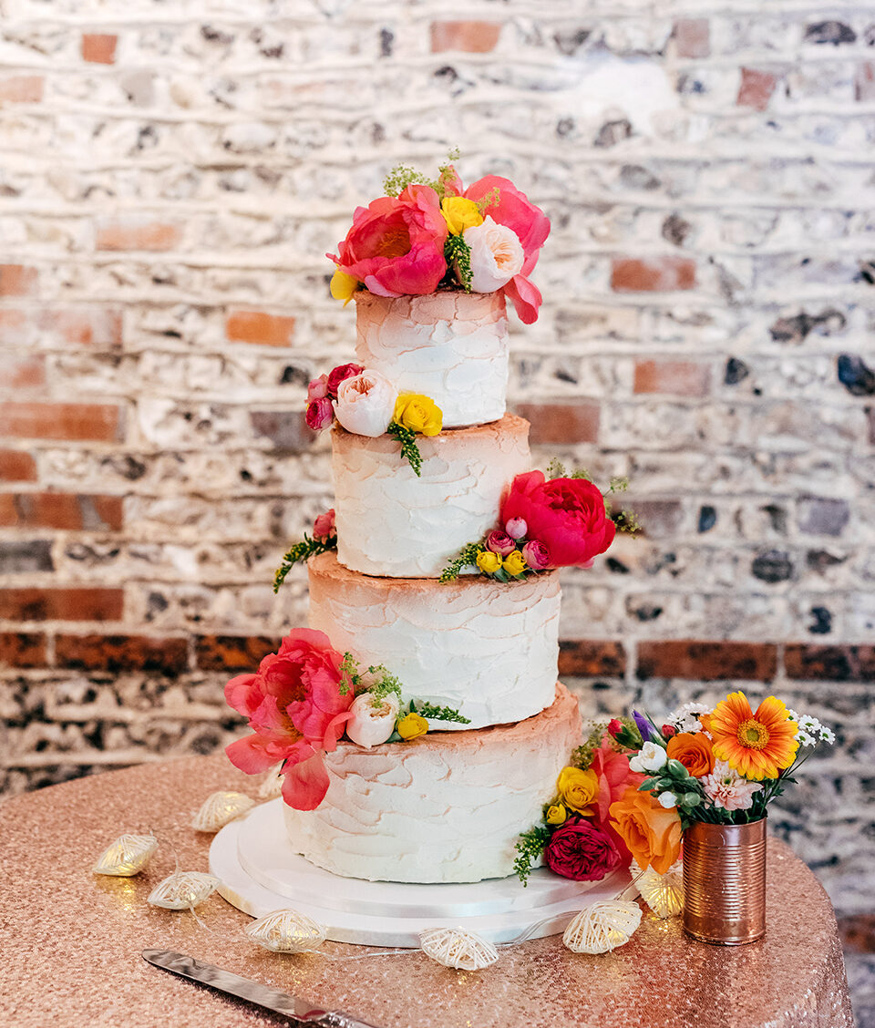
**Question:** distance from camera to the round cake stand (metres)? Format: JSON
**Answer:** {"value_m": 1.61}

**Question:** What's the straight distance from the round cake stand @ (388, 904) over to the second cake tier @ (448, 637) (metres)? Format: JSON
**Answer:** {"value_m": 0.26}

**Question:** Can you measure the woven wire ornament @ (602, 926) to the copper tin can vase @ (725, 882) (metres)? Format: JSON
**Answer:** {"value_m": 0.12}

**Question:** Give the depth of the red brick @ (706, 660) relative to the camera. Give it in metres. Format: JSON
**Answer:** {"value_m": 2.42}

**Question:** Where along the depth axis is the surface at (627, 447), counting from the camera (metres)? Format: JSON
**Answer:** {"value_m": 2.40}

